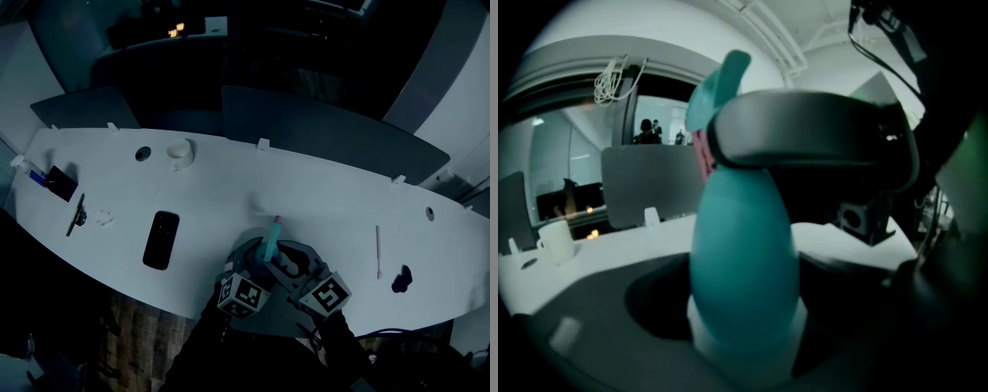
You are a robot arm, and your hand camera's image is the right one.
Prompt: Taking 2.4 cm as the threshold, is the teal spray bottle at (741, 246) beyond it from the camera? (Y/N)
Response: Y.

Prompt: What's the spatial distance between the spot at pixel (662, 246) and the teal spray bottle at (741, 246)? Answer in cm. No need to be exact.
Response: 23 cm or so.

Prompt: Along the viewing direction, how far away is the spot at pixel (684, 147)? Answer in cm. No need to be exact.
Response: It's 35 cm away.

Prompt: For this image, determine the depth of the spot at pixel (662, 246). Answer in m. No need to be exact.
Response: Roughly 0.20 m.

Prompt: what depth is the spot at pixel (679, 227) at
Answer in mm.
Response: Close to 293 mm.

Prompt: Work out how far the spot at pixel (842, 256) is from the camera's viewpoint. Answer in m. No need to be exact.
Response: 0.14 m or so.

